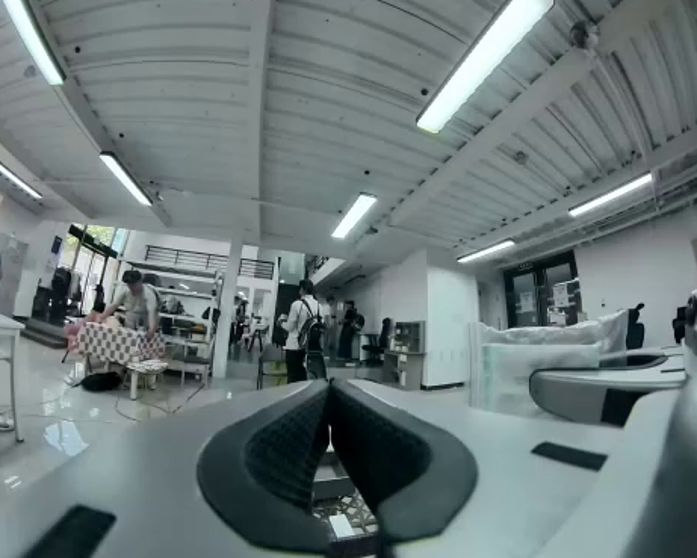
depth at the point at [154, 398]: 1982 mm.
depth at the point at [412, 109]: 1719 mm.
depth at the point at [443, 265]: 4641 mm.
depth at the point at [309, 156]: 2343 mm.
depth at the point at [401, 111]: 1743 mm.
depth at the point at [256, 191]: 2676 mm.
